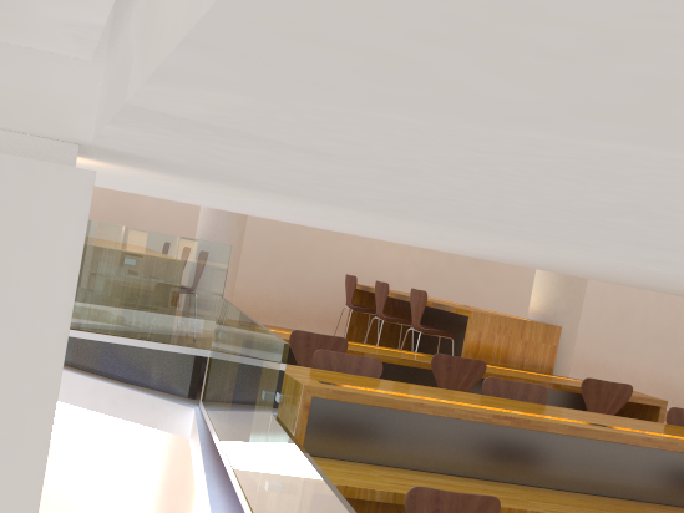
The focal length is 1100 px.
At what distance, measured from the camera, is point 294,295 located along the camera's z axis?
11.8 m

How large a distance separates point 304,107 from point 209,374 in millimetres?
7155

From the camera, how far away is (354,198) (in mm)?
1363

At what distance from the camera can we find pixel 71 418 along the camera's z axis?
1136 centimetres

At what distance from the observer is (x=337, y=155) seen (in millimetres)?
855

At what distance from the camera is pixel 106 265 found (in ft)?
25.0

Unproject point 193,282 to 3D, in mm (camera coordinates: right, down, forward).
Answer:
(-1058, 182, 7833)

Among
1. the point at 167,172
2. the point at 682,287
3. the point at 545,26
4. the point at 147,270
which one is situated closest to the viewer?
the point at 545,26

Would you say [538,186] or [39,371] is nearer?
[538,186]

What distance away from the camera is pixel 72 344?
307 inches

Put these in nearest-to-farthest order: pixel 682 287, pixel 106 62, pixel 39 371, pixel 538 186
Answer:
pixel 538 186 < pixel 106 62 < pixel 39 371 < pixel 682 287

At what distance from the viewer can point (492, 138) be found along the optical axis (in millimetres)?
612

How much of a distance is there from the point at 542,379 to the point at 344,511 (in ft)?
16.2

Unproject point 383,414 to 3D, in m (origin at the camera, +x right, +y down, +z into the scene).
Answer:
(0.18, 0.71, 4.96)

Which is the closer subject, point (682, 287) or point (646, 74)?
point (646, 74)

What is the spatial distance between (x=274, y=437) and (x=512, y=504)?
1035 millimetres

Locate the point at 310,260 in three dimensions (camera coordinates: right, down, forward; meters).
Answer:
(-0.34, 0.05, 11.87)

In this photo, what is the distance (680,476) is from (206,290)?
12.1ft

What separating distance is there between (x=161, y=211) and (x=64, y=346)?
10.3 metres

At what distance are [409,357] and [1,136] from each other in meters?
6.48

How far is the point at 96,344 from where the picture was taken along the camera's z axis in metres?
7.86

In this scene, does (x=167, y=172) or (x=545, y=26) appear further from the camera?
(x=167, y=172)

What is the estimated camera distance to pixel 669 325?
411 inches
